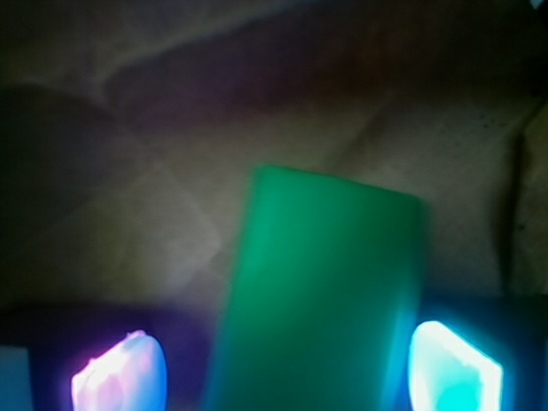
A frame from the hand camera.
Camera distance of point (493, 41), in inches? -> Approx. 2.8 inches.
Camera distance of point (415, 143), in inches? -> Approx. 2.8 inches.
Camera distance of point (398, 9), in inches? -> Approx. 2.8 inches.
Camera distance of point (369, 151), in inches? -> Approx. 2.8 inches.
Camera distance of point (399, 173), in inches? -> Approx. 2.8 inches.
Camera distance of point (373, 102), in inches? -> Approx. 2.8 inches.
